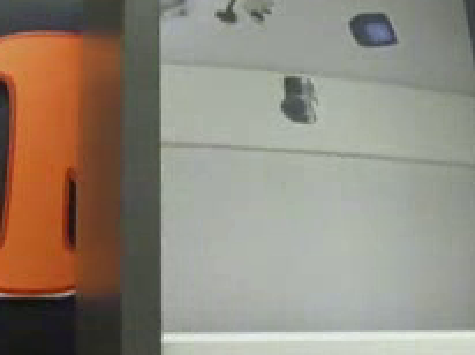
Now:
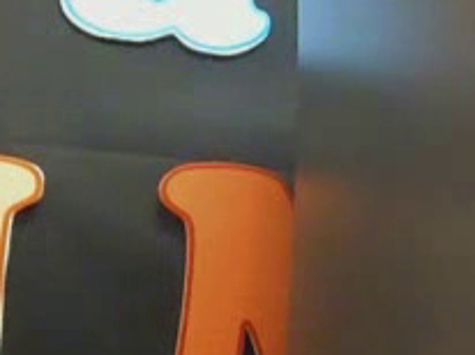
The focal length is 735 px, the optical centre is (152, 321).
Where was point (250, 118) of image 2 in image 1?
out of view
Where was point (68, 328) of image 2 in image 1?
out of view
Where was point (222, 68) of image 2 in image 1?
out of view
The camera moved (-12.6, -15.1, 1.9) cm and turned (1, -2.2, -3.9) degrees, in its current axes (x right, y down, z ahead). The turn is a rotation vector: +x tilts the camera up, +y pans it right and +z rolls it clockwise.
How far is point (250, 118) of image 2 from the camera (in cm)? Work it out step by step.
In image 1: out of view, so can't triangulate
Depth ≈ 68.4 cm
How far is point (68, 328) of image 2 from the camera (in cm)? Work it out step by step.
In image 1: out of view, so can't triangulate
Depth ≈ 64.3 cm
